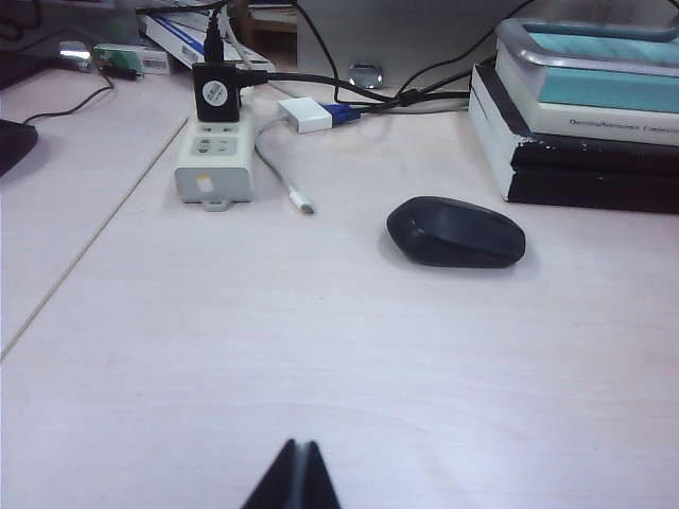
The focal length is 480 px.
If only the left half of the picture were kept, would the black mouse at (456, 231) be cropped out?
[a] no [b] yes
b
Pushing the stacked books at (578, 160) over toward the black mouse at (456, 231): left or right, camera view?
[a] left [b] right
a
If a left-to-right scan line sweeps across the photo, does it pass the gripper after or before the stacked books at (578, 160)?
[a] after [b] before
b
